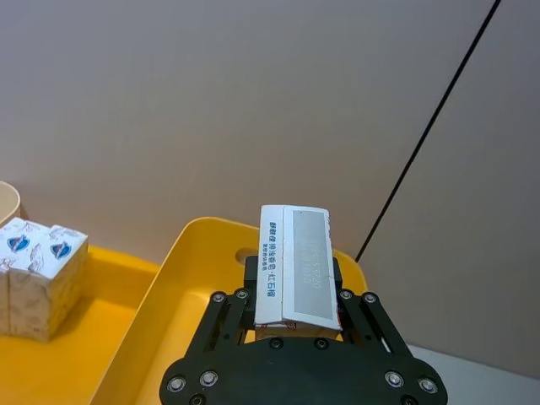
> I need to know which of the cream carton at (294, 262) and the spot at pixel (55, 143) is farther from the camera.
the spot at pixel (55, 143)
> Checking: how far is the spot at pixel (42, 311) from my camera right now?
298 millimetres
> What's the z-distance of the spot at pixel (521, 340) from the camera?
427 millimetres
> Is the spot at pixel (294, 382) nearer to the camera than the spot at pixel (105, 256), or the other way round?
the spot at pixel (294, 382)
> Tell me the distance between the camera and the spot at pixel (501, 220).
336 millimetres
